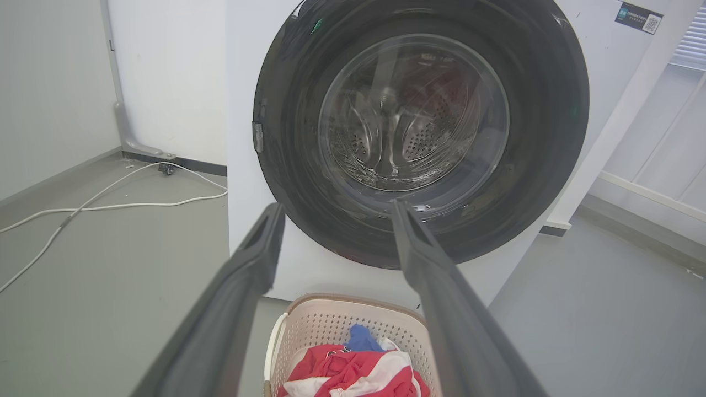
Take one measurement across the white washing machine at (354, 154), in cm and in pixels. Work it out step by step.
Actual span ≈ 56.5 cm
Edge pixels: (228, 154), (579, 154)
Span in pixels = 579 - 228 = 351 px
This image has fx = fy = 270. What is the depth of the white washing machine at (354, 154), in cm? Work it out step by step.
Distance from the camera = focal length × actual span / span in pixels = 270 × 56.5 / 351 = 43.5 cm
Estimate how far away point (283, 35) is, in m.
0.361
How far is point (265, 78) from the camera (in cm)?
38.8
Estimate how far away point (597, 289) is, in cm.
95.4
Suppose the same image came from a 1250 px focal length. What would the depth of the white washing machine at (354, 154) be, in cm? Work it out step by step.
Distance from the camera = focal length × actual span / span in pixels = 1250 × 56.5 / 351 = 201.2 cm
